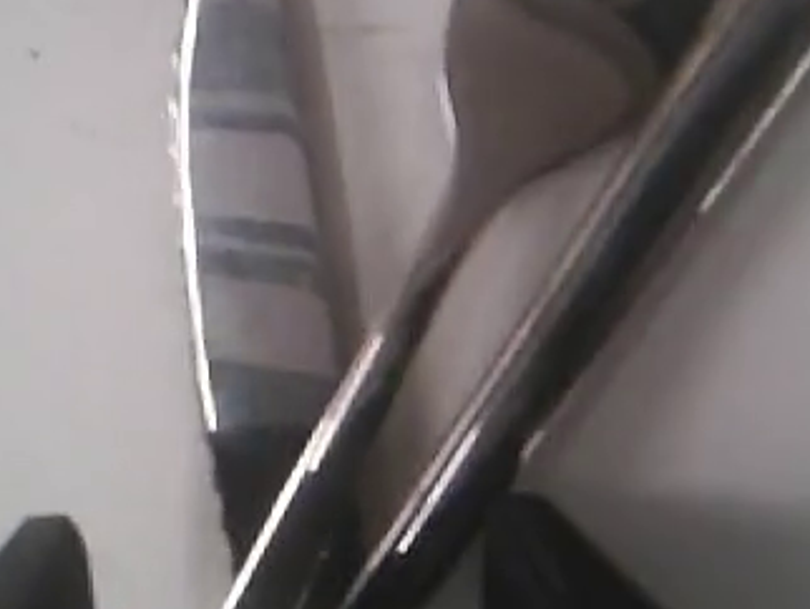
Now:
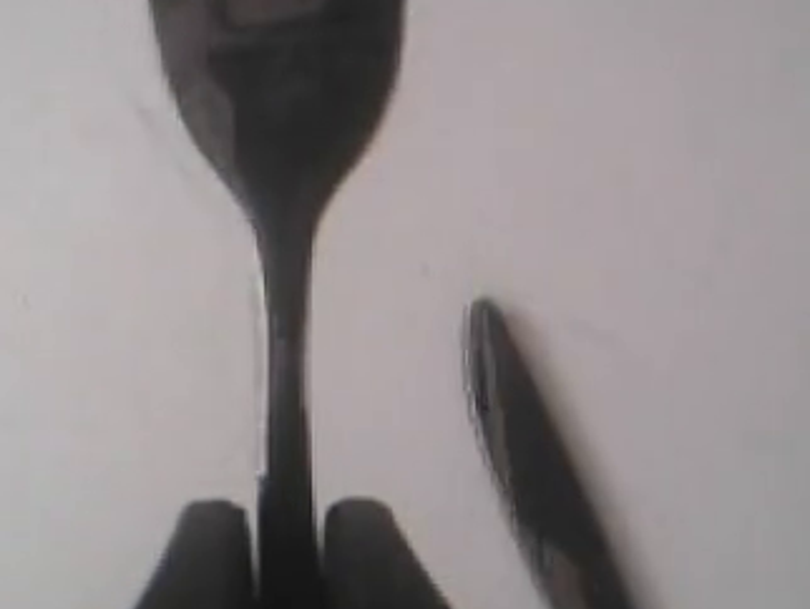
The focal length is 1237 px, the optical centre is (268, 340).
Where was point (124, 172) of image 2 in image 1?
out of view
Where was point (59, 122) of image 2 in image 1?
out of view
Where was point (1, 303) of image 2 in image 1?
out of view
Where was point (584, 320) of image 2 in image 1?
out of view
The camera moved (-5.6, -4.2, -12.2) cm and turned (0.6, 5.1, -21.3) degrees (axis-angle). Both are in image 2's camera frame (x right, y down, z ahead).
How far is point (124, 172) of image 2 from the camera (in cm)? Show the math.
Match in image 1: out of view, so can't triangulate
Depth by eye ≈ 27.6 cm
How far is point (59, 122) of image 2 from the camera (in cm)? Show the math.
Match in image 1: out of view, so can't triangulate
Depth by eye ≈ 28.0 cm
